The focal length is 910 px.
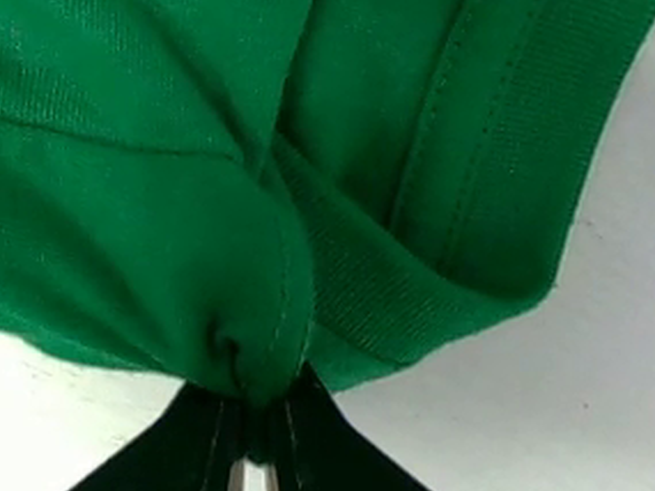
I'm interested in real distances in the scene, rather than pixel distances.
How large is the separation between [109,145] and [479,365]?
0.07 meters

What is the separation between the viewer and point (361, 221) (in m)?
0.13

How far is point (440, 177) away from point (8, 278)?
0.204 ft

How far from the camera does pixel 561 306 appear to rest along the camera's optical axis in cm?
15.0

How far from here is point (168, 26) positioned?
118 mm

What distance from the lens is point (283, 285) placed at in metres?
0.13

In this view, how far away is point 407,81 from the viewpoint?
0.12 m

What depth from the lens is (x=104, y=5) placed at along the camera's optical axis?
0.378 ft

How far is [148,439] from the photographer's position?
3.93 inches

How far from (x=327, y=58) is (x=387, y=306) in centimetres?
3.8

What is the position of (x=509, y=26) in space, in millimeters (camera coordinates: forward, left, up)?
(121, -24, 29)

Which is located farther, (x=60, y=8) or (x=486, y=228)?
(x=486, y=228)

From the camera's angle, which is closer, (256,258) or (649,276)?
(256,258)

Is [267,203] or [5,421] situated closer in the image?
[267,203]

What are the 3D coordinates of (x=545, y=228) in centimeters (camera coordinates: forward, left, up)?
(13.7, -3.2, 0.3)

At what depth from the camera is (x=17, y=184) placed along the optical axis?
12.3cm

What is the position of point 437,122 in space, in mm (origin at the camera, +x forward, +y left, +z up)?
(127, -15, 17)

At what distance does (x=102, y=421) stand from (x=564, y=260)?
8.1cm

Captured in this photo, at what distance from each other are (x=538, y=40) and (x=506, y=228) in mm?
28

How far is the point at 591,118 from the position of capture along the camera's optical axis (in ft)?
0.43

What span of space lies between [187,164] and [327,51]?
0.081 ft
